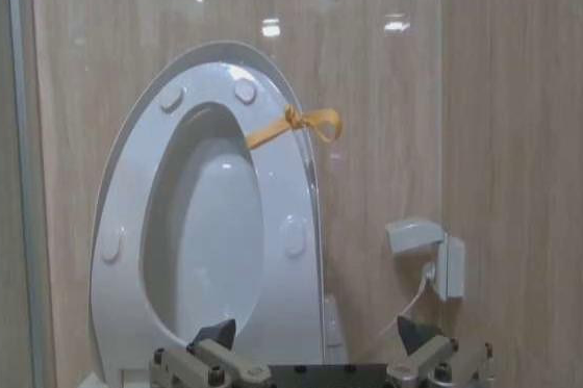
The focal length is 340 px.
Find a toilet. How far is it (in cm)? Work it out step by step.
Location: (208, 223)
Endpoints: (95, 222), (317, 209)
Size in pixels = √((317 − 95)² + (222 − 209)²) = 222 px
True size ≈ 37.3 cm
Distance = focal length × true size / size in pixels = 340 × 37.3 / 222 = 57.1 cm
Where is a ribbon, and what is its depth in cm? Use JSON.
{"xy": [294, 121], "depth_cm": 54.2}
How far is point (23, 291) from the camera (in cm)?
84.0
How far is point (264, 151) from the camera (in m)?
0.541
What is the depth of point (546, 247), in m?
0.417
